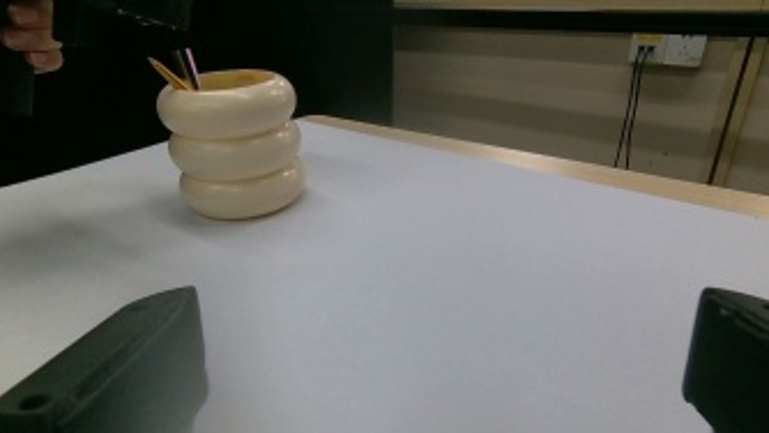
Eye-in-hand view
Q1. Camera-to-cup range, in centimetres? Round it.
A1. 35

Q2. I'm wondering whether the cup is less wide than 3.9 cm. Yes or no?
A2. No.

